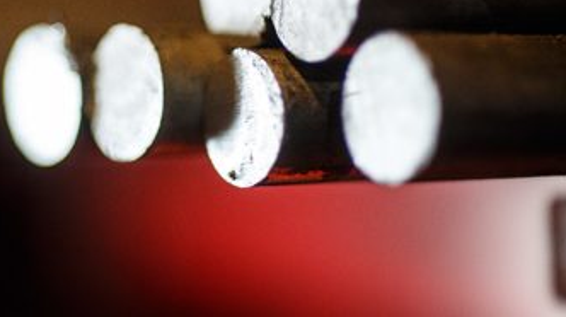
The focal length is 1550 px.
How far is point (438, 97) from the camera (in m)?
0.283
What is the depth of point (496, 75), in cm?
29.2
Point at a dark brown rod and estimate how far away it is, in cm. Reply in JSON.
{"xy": [273, 123], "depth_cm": 31.7}
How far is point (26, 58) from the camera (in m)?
0.375
